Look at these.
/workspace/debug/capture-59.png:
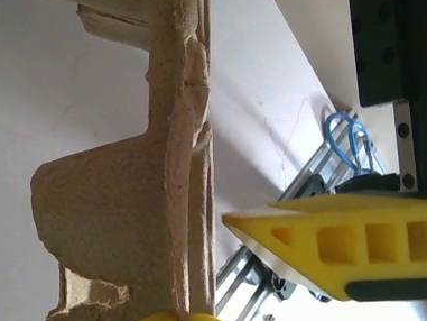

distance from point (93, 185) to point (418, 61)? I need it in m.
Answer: I'd say 0.122 metres.
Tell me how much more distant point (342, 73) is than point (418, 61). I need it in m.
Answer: 0.627 metres behind.
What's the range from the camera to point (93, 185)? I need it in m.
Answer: I'd say 0.093 metres.
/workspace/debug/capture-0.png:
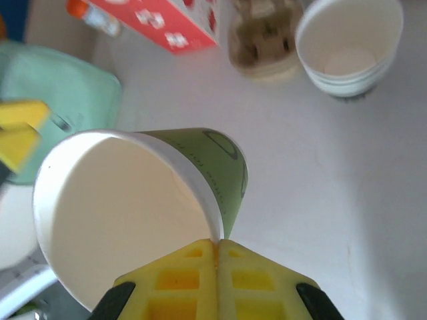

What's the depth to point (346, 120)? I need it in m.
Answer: 0.380 metres.
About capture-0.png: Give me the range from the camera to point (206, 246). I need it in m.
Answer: Estimated at 0.084 metres.
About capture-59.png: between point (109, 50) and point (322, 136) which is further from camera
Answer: Point (322, 136) sits farther back.
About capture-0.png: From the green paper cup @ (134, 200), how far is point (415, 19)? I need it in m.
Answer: My estimate is 0.423 metres.
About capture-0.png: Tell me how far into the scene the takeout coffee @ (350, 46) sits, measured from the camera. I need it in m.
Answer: Looks like 0.326 metres.
